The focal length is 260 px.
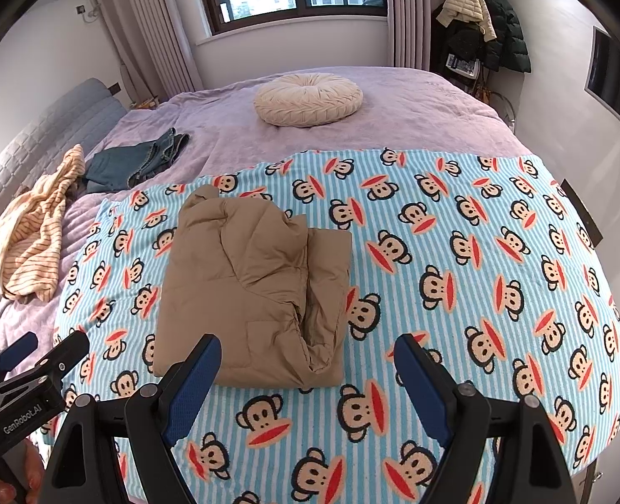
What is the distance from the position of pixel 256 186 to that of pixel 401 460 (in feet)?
2.038

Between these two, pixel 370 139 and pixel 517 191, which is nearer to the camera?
pixel 517 191

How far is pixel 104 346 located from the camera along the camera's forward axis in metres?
0.399

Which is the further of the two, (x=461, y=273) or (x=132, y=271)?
(x=132, y=271)

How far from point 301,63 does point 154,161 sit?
139.2 centimetres

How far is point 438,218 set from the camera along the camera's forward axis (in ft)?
1.603

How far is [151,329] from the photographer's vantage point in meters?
0.420

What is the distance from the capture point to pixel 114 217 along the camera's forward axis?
1.989 feet

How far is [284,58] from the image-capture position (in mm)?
1482

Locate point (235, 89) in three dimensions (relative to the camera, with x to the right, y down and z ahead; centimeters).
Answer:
(-41.3, -92.2, 118.8)

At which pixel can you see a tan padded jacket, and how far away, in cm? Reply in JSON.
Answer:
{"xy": [254, 294], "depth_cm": 32.6}

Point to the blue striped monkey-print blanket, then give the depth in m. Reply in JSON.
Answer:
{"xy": [479, 286], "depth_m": 0.385}

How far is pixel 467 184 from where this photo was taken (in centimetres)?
52.5

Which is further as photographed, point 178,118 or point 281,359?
point 178,118

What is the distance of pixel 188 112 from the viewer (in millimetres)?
1105

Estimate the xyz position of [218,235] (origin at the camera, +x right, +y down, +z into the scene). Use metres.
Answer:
(-0.144, -0.028, 0.386)

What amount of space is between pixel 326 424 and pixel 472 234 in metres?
0.446

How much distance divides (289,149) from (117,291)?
0.588 metres

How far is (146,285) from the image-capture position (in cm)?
48.0
